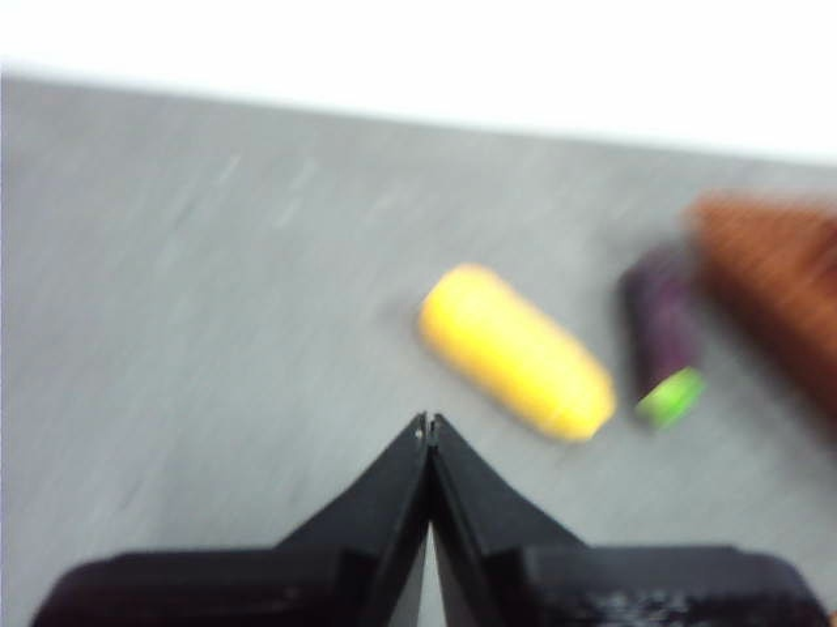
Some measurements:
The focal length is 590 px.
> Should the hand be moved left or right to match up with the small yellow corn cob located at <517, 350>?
Right
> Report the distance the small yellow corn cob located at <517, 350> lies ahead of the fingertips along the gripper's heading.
7.8 inches
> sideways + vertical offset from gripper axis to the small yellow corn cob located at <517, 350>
2.0 inches right; 2.7 inches down
